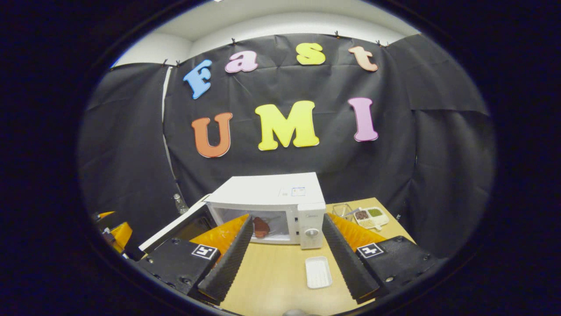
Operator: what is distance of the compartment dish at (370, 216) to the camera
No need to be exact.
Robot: 55 cm
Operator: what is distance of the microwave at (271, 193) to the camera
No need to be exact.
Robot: 46 cm
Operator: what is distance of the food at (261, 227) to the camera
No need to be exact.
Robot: 54 cm
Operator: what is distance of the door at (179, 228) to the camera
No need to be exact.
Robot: 27 cm
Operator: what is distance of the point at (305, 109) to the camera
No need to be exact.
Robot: 78 cm
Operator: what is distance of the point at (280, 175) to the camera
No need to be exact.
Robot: 64 cm
